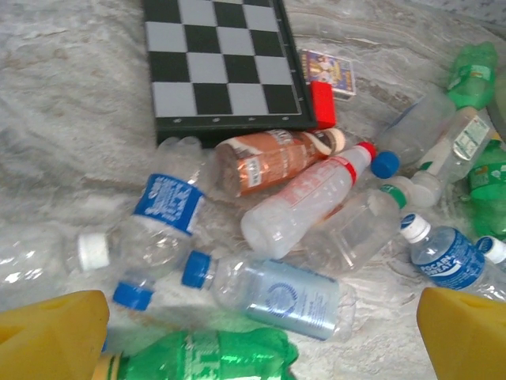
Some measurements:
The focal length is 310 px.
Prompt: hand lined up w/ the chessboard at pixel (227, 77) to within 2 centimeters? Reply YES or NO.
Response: NO.

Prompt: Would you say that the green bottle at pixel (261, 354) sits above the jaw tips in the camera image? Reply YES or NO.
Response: NO.

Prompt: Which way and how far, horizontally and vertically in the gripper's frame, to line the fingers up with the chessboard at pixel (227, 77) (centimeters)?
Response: 3.8 centimeters left / 3.7 centimeters up.

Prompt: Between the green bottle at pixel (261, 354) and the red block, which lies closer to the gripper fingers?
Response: The green bottle.

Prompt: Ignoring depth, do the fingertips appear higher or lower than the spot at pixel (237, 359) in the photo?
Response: Higher.

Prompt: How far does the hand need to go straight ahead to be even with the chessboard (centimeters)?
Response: 29.7 centimeters.

